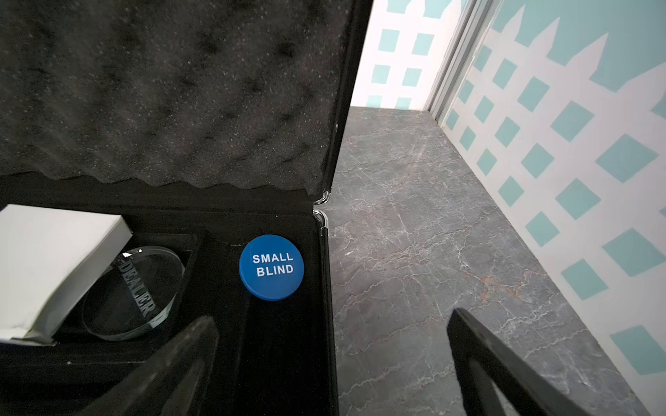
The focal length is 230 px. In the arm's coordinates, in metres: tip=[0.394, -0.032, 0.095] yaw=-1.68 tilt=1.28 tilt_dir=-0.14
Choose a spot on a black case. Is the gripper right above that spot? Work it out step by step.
Black case: at (274, 367)
Going straight down, the gripper lands at: (319, 371)
Offset right in the image ~ -0.026 m
Offset up in the image ~ 0.001 m
Image right, in the arm's axes = (cos(yaw), sin(yaw)) = (cos(-1.68), sin(-1.68)) = (-0.109, -0.994)
Image up, in the arm's axes = (-sin(yaw), cos(yaw)) = (0.994, -0.109)
Move = offset right * image right + offset up * image up = -0.026 * (-0.109, -0.994) + 0.001 * (0.994, -0.109) = (0.004, 0.026) m
New position = tip + move = (0.394, -0.032) + (0.004, 0.026) = (0.398, -0.006) m
Length of the move = sqrt(0.004**2 + 0.026**2) = 0.026 m
Lined up (within 0.02 m)? 0.026 >= 0.02, so no
